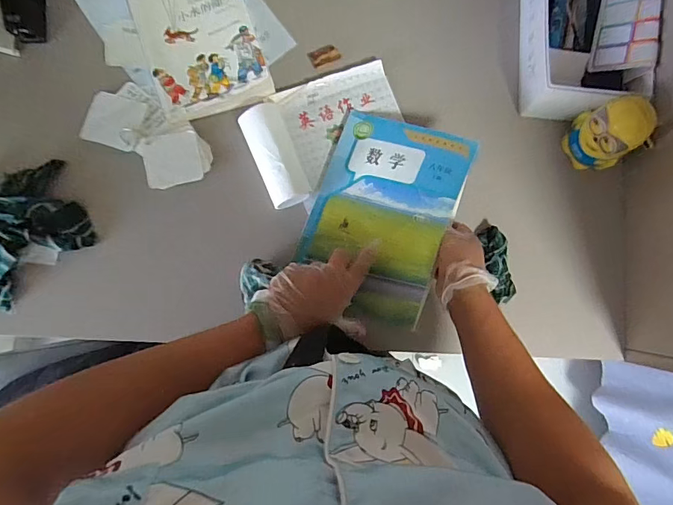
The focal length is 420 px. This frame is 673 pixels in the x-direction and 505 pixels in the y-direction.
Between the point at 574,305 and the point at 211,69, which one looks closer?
the point at 211,69

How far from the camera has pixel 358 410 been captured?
0.27m

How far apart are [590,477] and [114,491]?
0.34 metres

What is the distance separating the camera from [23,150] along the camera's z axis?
0.58m

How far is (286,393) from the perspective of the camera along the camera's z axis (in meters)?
0.28

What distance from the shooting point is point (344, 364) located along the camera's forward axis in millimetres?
298

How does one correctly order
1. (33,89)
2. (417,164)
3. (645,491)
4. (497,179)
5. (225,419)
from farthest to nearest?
1. (645,491)
2. (497,179)
3. (33,89)
4. (417,164)
5. (225,419)

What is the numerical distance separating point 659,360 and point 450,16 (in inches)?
22.06

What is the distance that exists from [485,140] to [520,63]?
122 mm

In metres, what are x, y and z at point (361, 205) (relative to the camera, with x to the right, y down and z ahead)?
(0.035, -0.062, 0.553)

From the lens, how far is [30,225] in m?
0.55

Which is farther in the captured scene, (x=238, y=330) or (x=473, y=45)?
(x=473, y=45)

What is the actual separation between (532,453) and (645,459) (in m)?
1.05

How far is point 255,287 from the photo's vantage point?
51.2cm

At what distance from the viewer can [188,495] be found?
19.7 cm

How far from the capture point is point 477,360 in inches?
17.16

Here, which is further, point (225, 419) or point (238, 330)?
point (238, 330)

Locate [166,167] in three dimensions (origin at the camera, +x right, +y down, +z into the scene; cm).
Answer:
(-21.8, -11.0, 57.7)

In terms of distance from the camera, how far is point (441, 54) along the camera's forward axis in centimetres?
64.4

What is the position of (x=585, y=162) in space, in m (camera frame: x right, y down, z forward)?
(0.357, -0.129, 0.577)

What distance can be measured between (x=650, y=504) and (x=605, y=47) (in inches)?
46.29

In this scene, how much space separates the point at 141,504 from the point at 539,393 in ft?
1.11

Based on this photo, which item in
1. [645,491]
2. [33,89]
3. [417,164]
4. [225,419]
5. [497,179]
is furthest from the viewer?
[645,491]
